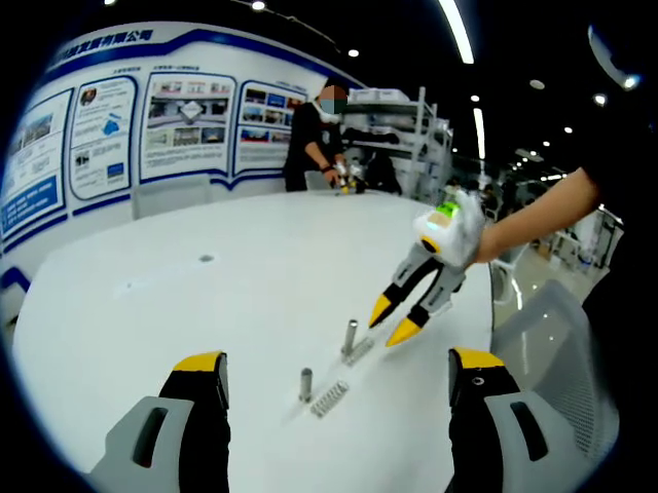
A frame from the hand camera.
So which is further, the spot at 424,382 or the person located at 319,135?
Answer: person located at 319,135
How far is the person located at 319,135 from the spot at 243,205 (m)? A rough figure will do. Digits only.
Answer: 0.85
I want the one farther from the camera, the spot at 317,423 or the spot at 243,205.
Answer: spot at 243,205
Estimate depth: the spot at 307,333. Report lengths in m. A rough figure will do. Digits only.
Answer: 0.31
Of the spot at 285,151 and the spot at 429,195, is the latter farther from the camera?
Answer: Yep
